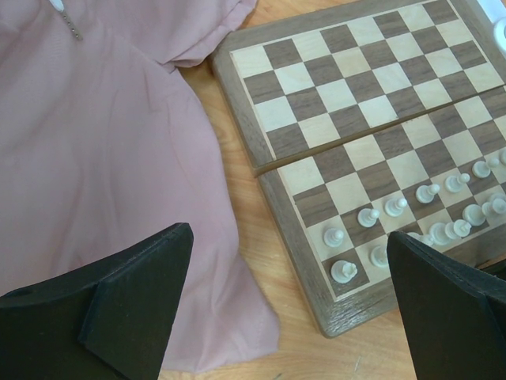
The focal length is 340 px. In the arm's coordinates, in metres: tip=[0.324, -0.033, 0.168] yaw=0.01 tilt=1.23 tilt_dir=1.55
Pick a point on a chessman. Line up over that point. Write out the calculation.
Chessman: pixel (443, 233)
Spot straight below the gripper: (271, 276)
Gap right in the picture: about 0.144 m
Gap up in the picture: about 0.037 m
Picture right, in the arm's axes = (cos(yaw), sin(yaw)) = (cos(0.01), sin(0.01)) = (1.000, 0.010)
Picture up, in the arm's axes = (-sin(yaw), cos(yaw)) = (-0.010, 1.000)
Move = gap right * picture right + gap up * picture up = 0.144 * (1.000, 0.010) + 0.037 * (-0.010, 1.000) = (0.144, 0.038) m
New position = tip + move = (0.324, -0.033) + (0.144, 0.038) = (0.468, 0.005) m
Distance to move = sqrt(0.144^2 + 0.038^2) = 0.149 m
Lined up to begin with (within 0.02 m)? 0.149 >= 0.02, so no
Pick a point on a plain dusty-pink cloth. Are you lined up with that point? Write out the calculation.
Plain dusty-pink cloth: pixel (84, 153)
Spot straight below the gripper: (271, 276)
Gap right in the picture: about -0.129 m
Gap up in the picture: about 0.063 m
Picture right, in the arm's axes = (cos(yaw), sin(yaw)) = (cos(0.01), sin(0.01)) = (1.000, 0.010)
Picture up, in the arm's axes = (-sin(yaw), cos(yaw)) = (-0.010, 1.000)
Move = gap right * picture right + gap up * picture up = -0.129 * (1.000, 0.010) + 0.063 * (-0.010, 1.000) = (-0.130, 0.062) m
New position = tip + move = (0.324, -0.033) + (-0.130, 0.062) = (0.194, 0.029) m
Distance to move = sqrt((-0.130)^2 + 0.062^2) = 0.144 m
Lined up (within 0.02 m)? 0.144 >= 0.02, so no
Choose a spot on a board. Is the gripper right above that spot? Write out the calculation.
Board: pixel (334, 73)
Spot straight below the gripper: (271, 276)
Gap right in the picture: about 0.050 m
Gap up in the picture: about 0.189 m
Picture right, in the arm's axes = (cos(yaw), sin(yaw)) = (cos(0.01), sin(0.01)) = (1.000, 0.010)
Picture up, in the arm's axes = (-sin(yaw), cos(yaw)) = (-0.010, 1.000)
Move = gap right * picture right + gap up * picture up = 0.050 * (1.000, 0.010) + 0.189 * (-0.010, 1.000) = (0.048, 0.190) m
New position = tip + move = (0.324, -0.033) + (0.048, 0.190) = (0.372, 0.157) m
Distance to move = sqrt(0.048^2 + 0.190^2) = 0.196 m
Lined up (within 0.02 m)? 0.196 >= 0.02, so no
